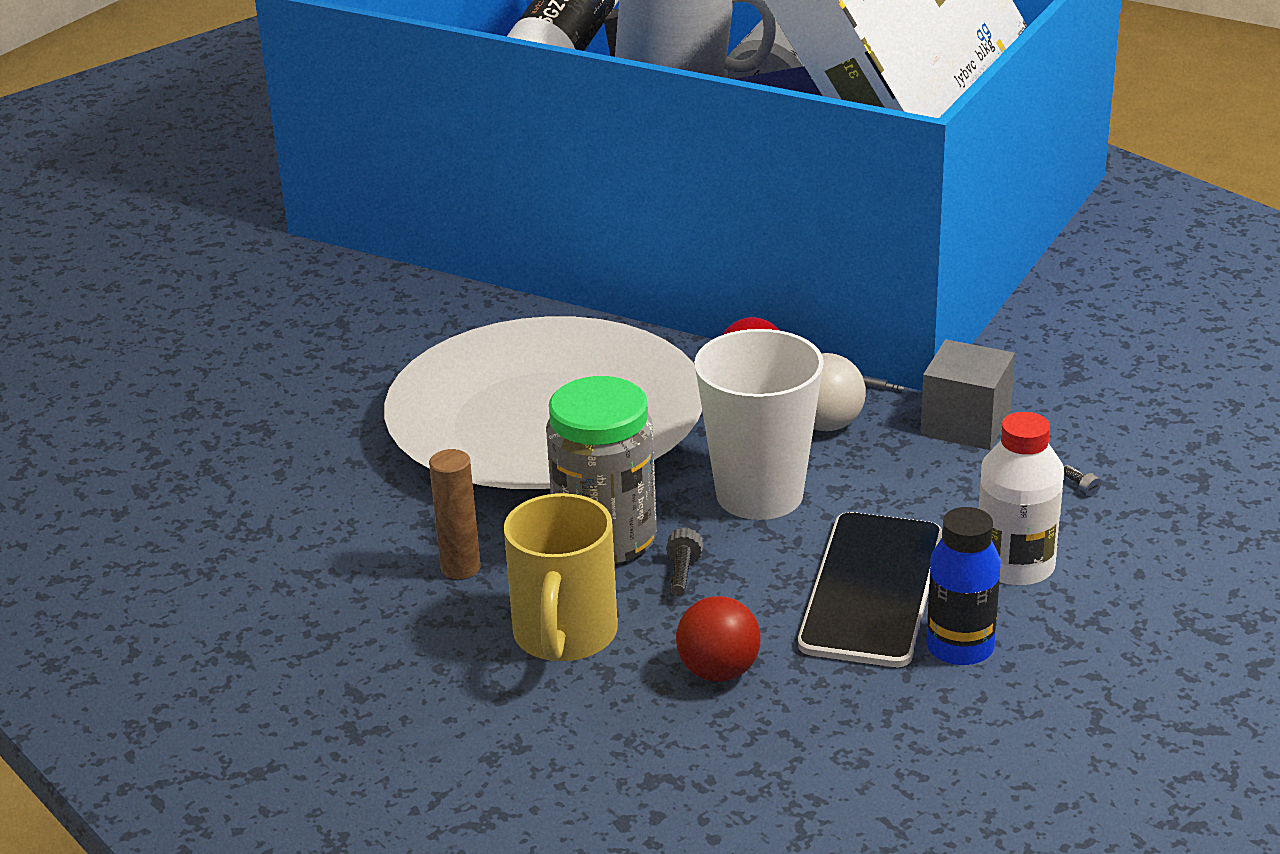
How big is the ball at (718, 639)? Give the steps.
Actual span ≈ 5.2 cm
Edge pixels: (718, 596), (718, 681)
Apparent span = 681 − 596 = 85 px
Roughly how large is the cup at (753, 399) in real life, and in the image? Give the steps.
Actual span ≈ 13.0 cm
Edge pixels: (735, 515), (764, 329)
Apparent span = √((764 − 735)² + (515 − 329)²) = 188 px
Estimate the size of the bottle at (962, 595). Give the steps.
Actual span ≈ 10.2 cm
Edge pixels: (959, 664), (968, 507)
Apparent span = √((968 − 959)² + (664 − 507)²) = 157 px
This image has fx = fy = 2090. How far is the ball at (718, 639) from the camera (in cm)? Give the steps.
Depth = focal length × actual span ÷ apparent span = 2090 × 5.2 ÷ 85 = 127.9 cm
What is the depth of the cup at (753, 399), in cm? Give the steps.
Depth = focal length × actual span ÷ apparent span = 2090 × 13.0 ÷ 188 = 144.5 cm
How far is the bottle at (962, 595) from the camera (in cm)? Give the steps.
Depth = focal length × actual span ÷ apparent span = 2090 × 10.2 ÷ 157 = 135.8 cm
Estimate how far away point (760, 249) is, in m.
1.58
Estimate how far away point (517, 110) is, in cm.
162.7
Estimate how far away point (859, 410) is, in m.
1.51
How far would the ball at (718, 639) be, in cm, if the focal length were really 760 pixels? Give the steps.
Depth = focal length × actual span ÷ apparent span = 760 × 5.2 ÷ 85 = 46.5 cm
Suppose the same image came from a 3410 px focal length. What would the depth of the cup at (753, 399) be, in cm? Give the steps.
Depth = focal length × actual span ÷ apparent span = 3410 × 13.0 ÷ 188 = 235.8 cm
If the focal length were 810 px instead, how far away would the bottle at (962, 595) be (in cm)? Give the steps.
Depth = focal length × actual span ÷ apparent span = 810 × 10.2 ÷ 157 = 52.6 cm
